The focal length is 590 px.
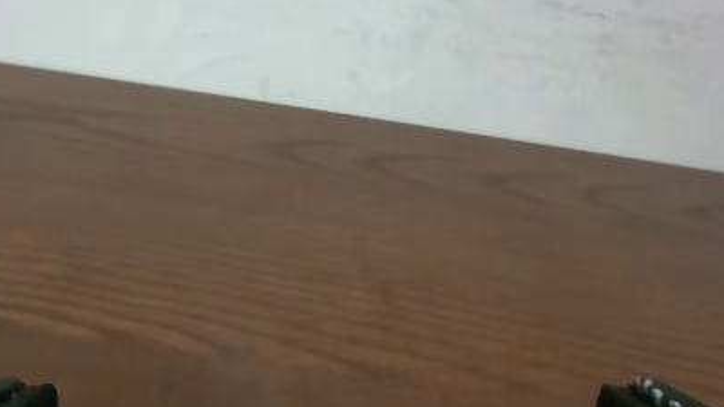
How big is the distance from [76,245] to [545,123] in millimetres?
479

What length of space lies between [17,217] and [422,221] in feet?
0.96

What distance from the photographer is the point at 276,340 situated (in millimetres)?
333

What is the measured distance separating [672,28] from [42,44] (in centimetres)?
63.1

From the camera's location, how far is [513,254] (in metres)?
0.46

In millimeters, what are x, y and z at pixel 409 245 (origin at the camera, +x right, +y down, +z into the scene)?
(35, 31, 439)

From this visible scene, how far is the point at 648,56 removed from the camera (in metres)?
0.60

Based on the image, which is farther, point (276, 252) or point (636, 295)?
point (636, 295)

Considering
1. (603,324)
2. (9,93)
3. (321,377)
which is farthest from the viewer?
(9,93)

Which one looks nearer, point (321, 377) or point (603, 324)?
point (321, 377)

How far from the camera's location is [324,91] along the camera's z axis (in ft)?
2.02

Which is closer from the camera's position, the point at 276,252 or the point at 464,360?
the point at 464,360

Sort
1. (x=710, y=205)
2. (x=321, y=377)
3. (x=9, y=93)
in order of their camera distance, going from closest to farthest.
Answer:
(x=321, y=377), (x=9, y=93), (x=710, y=205)

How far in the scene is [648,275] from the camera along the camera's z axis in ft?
1.51

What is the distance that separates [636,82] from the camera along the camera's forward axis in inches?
24.32

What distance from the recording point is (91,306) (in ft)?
1.08

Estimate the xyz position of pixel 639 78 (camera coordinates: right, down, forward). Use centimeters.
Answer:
(28.4, -12.8, 61.5)

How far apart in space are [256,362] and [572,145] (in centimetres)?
46.6

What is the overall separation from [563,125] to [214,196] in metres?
0.39

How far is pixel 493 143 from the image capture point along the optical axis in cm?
63.1

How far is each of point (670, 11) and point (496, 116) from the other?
18.9cm

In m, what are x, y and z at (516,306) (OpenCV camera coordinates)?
(0.103, 0.069, 0.400)

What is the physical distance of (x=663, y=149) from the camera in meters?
0.66
